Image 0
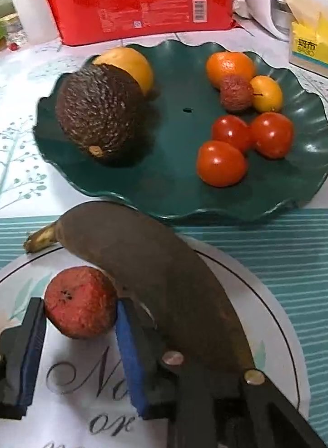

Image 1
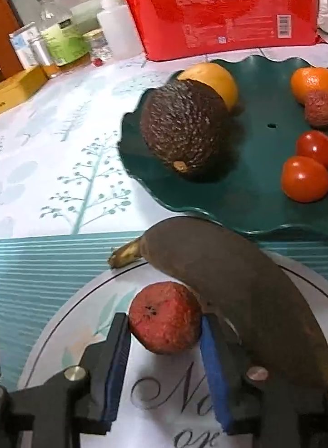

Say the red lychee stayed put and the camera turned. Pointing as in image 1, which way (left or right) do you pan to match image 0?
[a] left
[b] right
[b]
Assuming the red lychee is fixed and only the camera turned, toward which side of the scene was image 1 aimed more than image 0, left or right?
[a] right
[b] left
[b]
